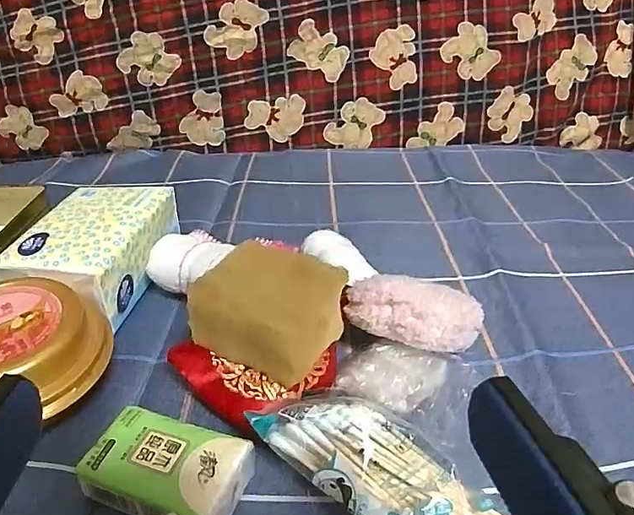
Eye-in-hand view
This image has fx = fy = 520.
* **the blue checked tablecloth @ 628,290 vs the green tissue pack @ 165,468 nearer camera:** the green tissue pack
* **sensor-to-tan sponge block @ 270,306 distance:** 0.237 m
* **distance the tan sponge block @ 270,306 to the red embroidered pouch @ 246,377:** 0.042 m
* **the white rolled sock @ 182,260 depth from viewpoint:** 0.330 m
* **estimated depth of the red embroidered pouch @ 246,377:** 0.251 m
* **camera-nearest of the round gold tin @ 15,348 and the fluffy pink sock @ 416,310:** the round gold tin
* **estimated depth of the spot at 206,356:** 0.259 m
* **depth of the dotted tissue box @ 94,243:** 0.314 m
